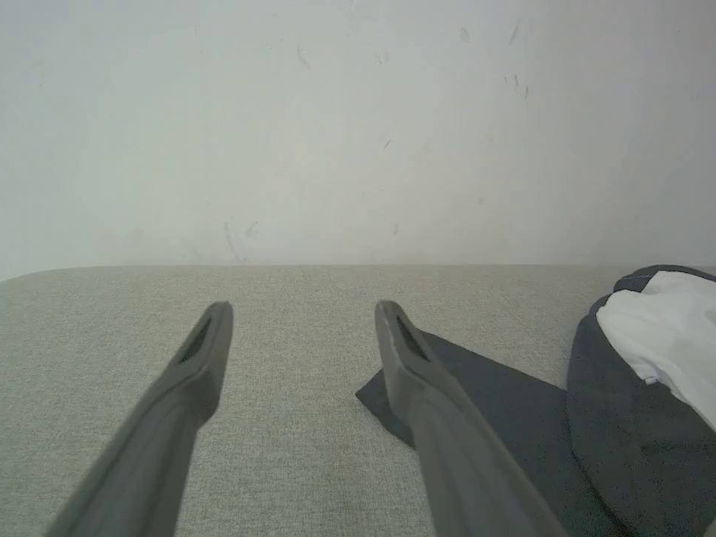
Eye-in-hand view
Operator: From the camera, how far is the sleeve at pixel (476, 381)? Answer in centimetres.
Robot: 27.4cm
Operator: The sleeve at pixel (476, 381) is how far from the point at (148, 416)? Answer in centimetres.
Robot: 24.9cm
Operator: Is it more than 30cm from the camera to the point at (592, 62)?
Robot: Yes
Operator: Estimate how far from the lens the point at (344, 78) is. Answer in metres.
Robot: 0.466m
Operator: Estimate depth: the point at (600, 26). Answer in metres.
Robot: 0.472m
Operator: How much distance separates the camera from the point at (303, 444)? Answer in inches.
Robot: 8.7in
